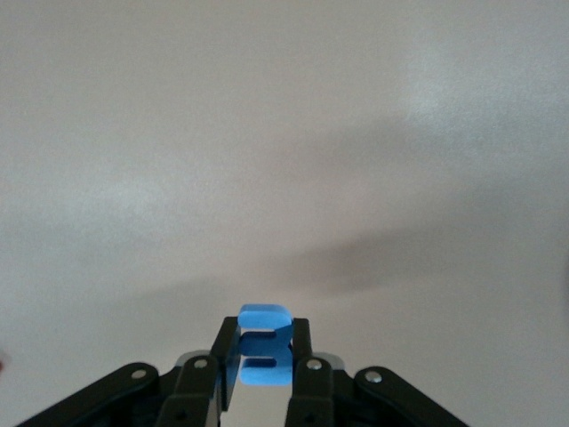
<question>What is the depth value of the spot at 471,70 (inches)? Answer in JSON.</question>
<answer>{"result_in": 9.3}</answer>
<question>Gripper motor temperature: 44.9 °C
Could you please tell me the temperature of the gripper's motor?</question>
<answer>44.9 °C</answer>
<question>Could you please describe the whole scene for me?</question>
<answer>A black robotic gripper reaches in from the bottom of the view, with a small bright blue object between its fingertips. Behind it is a plain, smooth grey surface with soft shadows and faint reflections of light. A small dark reddish spot shows at the left edge.</answer>
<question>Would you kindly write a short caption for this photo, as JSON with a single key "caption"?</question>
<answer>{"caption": "A black gripper with a blue object between its fingertips over a plain grey surface"}</answer>
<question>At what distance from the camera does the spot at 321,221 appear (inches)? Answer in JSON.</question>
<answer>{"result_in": 9.9}</answer>
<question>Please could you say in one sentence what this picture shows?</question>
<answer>The picture shows a black two-fingered gripper with a blue piece between its tips, against a mostly empty grey surface.</answer>
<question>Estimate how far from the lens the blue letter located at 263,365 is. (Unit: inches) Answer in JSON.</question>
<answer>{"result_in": 5.7}</answer>
